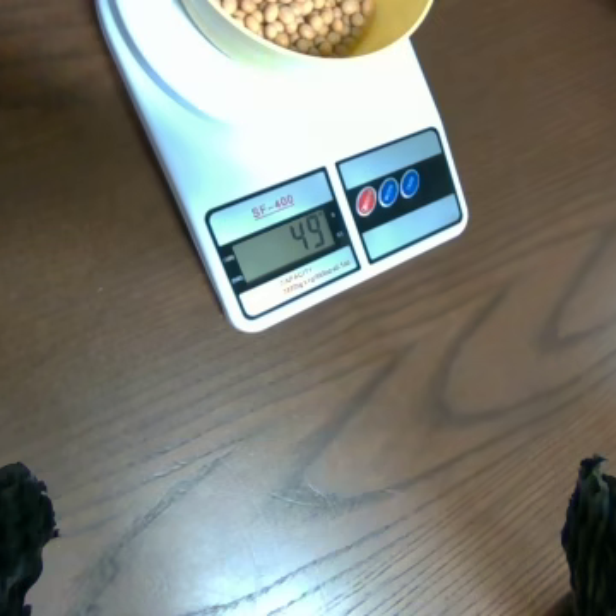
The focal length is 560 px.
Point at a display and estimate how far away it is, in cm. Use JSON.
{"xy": [298, 238], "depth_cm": 27.5}
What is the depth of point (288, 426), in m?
0.287
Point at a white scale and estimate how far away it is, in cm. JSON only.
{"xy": [305, 159], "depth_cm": 27.4}
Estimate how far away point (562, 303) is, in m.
0.363
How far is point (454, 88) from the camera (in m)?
0.339
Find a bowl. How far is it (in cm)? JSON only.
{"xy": [267, 57], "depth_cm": 21.8}
